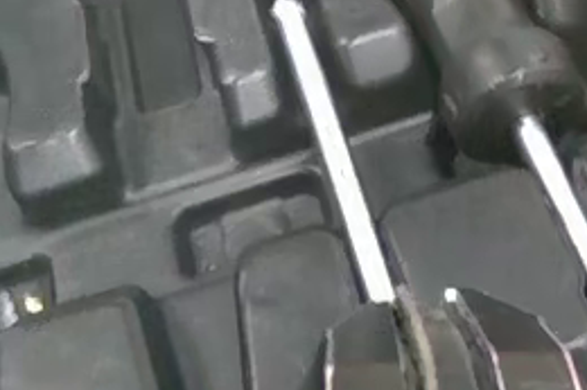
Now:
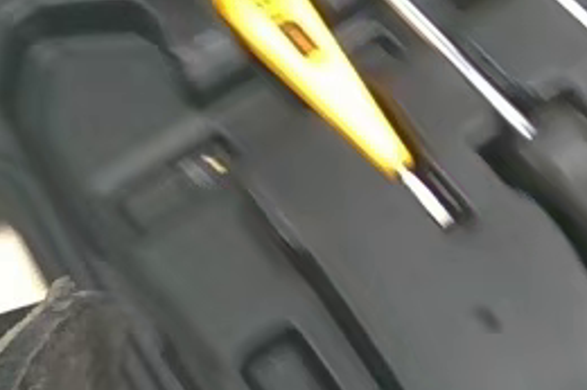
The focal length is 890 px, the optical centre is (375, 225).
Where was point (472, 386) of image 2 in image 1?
out of view
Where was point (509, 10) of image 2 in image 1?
[472, 202]
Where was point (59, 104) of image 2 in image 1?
out of view
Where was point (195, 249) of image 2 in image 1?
out of view
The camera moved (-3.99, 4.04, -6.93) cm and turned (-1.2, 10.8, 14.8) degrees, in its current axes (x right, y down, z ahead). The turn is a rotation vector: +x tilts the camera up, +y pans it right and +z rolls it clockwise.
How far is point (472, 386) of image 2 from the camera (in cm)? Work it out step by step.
In image 1: out of view, so can't triangulate
Depth by eye ≈ 15.6 cm
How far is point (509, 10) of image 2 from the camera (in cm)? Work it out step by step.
In image 1: (472, 202)
Lens distortion: small
With the camera's turn undone = (472, 202) rotated by (1.2, -10.8, -14.8) degrees = (294, 181)
Shift in x = 294 - 509 = -215 px
Pixels from centre = 294 - 375 = -81 px
Depth = (focal length * move right - pixels from centre * move ahead) / shift = (890 * (-3.99) - (-81) * (-6.93)) / (-215) = (-3551.1 - 561.33) / (-215) = -4112.43 / (-215) = 19.1 cm
